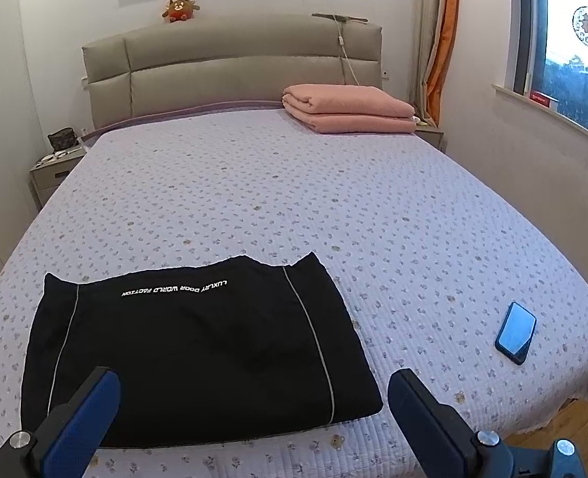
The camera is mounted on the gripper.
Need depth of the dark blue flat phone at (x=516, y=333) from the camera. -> 1.8 feet from the camera.
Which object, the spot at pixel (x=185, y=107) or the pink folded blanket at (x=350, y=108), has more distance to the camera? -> The farther one is the spot at pixel (x=185, y=107).
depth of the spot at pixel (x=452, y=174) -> Depth: 3.9 feet.
